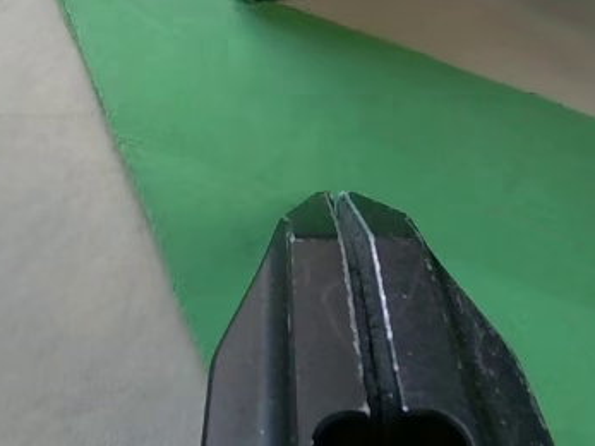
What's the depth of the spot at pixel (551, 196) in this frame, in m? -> 0.11 m.
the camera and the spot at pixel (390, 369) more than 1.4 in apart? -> Yes.
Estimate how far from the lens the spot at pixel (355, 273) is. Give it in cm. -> 7 cm.
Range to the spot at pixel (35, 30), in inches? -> 4 in.
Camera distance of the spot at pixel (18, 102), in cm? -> 10 cm.
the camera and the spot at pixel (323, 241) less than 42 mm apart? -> No.
